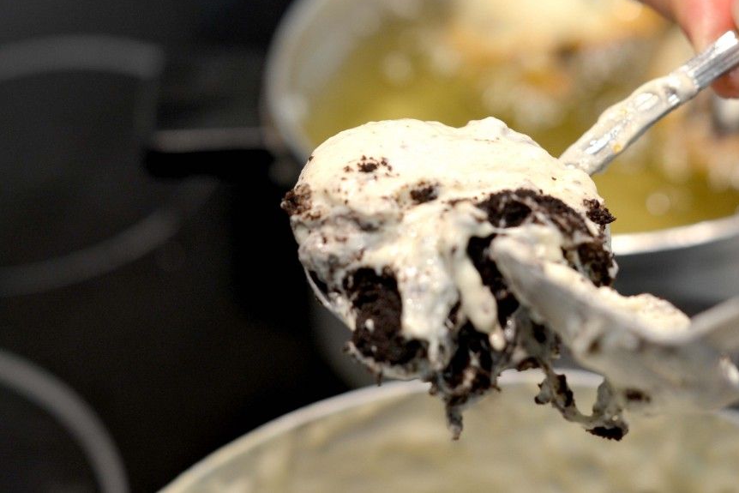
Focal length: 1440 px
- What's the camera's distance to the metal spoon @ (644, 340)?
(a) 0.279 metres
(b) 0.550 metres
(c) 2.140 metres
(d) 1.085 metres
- (a) 0.279 metres
